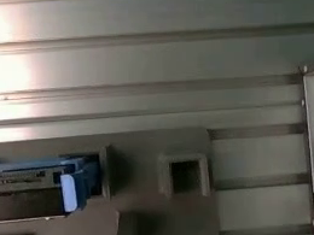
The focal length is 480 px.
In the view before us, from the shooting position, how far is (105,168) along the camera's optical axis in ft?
1.082

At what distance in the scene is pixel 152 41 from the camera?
38.0 centimetres

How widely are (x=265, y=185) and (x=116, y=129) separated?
0.125 metres

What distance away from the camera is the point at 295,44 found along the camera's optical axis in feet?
1.261

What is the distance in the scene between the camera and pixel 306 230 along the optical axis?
1.252ft

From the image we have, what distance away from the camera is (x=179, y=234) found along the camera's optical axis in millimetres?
370

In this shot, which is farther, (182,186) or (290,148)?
(290,148)

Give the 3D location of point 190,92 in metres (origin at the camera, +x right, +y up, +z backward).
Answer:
(0.026, 0.020, -0.379)

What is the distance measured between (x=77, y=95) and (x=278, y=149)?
16.4 centimetres

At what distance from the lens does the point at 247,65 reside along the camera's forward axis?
0.382 m

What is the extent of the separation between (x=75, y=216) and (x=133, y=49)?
0.137 meters

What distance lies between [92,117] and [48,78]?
0.151 ft

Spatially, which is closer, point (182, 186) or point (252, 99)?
point (182, 186)

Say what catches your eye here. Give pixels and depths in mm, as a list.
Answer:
- grey fixture (160,209): 370 mm

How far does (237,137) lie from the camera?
38.0 cm

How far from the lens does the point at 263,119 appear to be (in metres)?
0.381

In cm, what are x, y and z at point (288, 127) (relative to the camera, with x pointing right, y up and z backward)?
(10.4, -0.8, -38.2)
